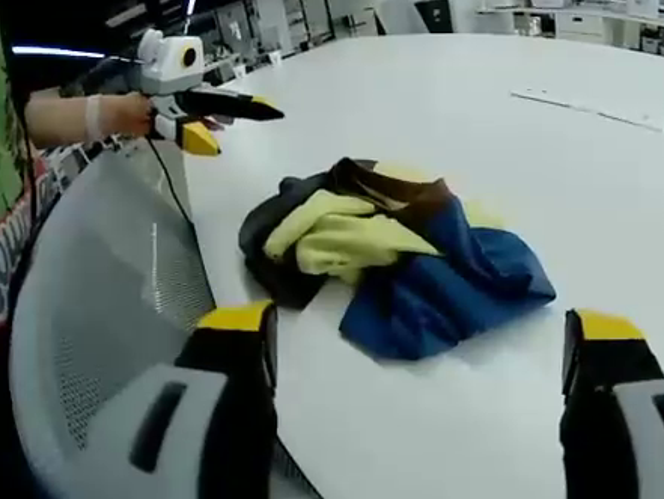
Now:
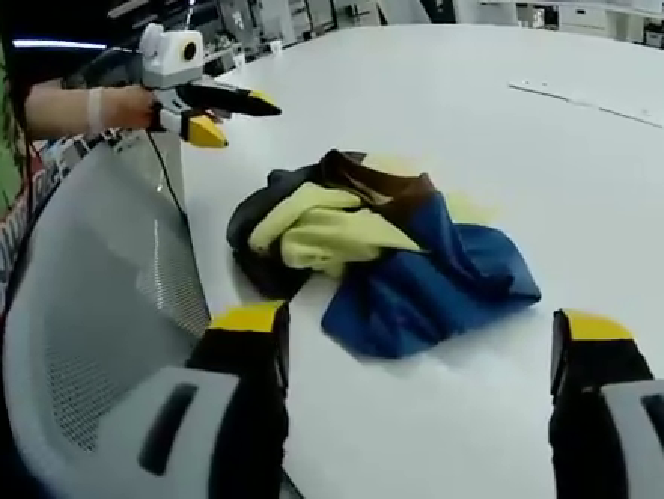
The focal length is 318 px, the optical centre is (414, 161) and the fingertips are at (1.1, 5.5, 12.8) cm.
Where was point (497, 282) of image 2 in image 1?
[516, 281]
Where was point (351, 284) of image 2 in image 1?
[369, 288]
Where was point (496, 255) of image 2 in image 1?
[510, 256]
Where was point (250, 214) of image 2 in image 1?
[264, 222]
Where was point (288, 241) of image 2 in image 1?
[304, 248]
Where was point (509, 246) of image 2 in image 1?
[522, 247]
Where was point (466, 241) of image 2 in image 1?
[483, 244]
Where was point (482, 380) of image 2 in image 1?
[502, 379]
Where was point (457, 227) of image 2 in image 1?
[474, 231]
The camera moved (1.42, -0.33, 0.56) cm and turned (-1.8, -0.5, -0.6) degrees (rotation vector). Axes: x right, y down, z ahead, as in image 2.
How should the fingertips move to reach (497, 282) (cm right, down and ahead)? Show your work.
In image 1: (516, 281)
Lens distortion: too large to triangulate
Estimated depth ≈ 18.1 cm
Right of the camera ≈ 5.1 cm
Down from the camera ≈ 7.5 cm
Offset = (right, down, depth) − fingertips = (5.1, 7.5, 18.1) − (1.1, 5.5, 12.8) = (4.0, 2.0, 5.3) cm
If I closed now, would that point be between the fingertips? no
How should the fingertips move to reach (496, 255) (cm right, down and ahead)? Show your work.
In image 1: (510, 256)
Lens distortion: too large to triangulate
Estimated depth ≈ 19.9 cm
Right of the camera ≈ 5.4 cm
Down from the camera ≈ 6.2 cm
Offset = (right, down, depth) − fingertips = (5.4, 6.2, 19.9) − (1.1, 5.5, 12.8) = (4.3, 0.7, 7.1) cm
If I closed now, would that point be between the fingertips? no
